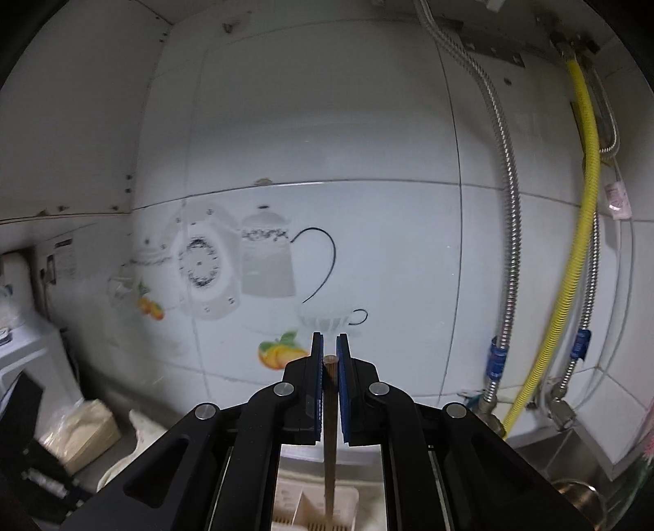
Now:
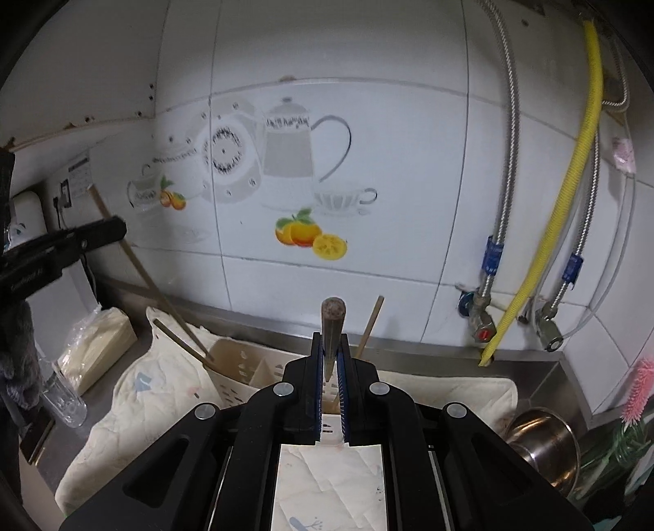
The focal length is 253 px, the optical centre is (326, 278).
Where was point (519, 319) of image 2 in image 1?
[528, 406]
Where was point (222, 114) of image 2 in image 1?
[196, 220]
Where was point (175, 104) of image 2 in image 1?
[151, 202]
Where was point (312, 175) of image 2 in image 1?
[294, 296]
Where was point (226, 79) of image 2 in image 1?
[200, 179]
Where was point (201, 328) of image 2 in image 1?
hidden
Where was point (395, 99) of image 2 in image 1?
[381, 200]
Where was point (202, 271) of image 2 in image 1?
[185, 385]
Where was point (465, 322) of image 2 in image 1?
hidden
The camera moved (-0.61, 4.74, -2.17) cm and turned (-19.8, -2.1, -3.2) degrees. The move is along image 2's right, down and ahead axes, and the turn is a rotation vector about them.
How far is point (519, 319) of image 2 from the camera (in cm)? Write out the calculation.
In image 1: (528, 406)
Lens distortion: too large to triangulate
Estimated depth: about 30.5 cm
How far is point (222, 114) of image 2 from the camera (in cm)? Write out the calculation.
In image 1: (196, 220)
Lens distortion: too large to triangulate
Estimated depth: about 26.4 cm
